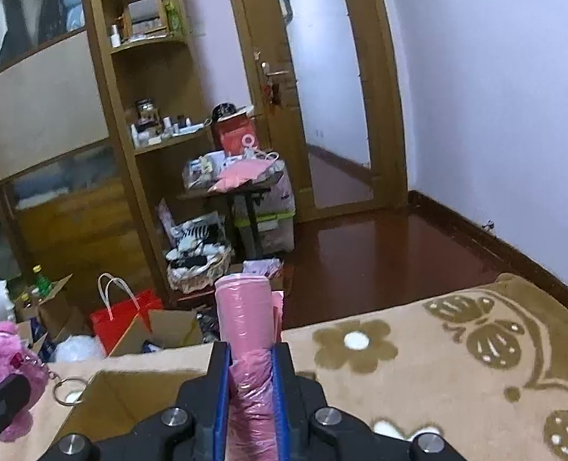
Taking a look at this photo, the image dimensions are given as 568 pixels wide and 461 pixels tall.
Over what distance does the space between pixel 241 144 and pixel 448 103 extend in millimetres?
1134

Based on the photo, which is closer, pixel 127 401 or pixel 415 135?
pixel 127 401

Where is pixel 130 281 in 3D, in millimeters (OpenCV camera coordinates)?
(-716, 232, 1437)

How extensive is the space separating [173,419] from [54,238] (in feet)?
5.333

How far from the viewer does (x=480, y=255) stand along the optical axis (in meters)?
1.484

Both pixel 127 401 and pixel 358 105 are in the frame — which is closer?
pixel 127 401

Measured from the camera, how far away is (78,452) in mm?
54

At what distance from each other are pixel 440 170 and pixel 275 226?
104.5 cm

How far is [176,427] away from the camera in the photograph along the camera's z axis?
69mm

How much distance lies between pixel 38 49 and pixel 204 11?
0.932 meters

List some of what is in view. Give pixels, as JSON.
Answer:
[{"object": "metal key ring", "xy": [68, 390]}]

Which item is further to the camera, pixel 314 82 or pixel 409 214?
pixel 409 214

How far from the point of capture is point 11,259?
1316mm

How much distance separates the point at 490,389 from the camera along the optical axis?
0.312m

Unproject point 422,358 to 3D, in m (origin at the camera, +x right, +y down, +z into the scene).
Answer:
(0.187, 0.162, 0.391)

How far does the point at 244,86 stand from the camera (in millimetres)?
1735

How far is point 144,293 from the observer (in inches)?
38.58

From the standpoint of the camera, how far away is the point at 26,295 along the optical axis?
1.026 meters
